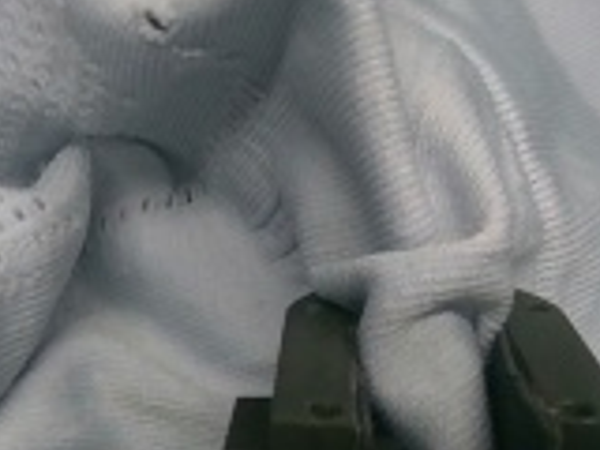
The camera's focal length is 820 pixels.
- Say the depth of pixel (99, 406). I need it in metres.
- 0.106 metres
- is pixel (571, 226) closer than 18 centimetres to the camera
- yes
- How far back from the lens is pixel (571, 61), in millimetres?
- 173 millimetres
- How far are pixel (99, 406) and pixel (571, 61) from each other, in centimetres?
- 12.2 centimetres
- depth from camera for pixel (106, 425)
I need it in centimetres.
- 10.5 centimetres
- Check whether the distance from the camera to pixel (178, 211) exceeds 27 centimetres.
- no
